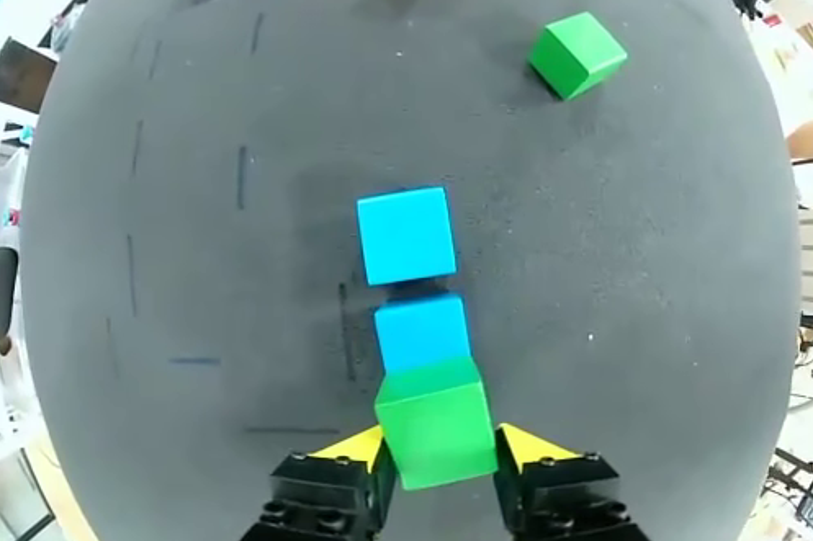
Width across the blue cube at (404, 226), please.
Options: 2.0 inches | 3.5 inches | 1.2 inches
1.2 inches
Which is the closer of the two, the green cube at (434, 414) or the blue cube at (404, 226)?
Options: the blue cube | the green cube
the green cube
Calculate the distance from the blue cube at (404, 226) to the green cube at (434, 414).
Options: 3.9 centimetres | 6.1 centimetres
6.1 centimetres
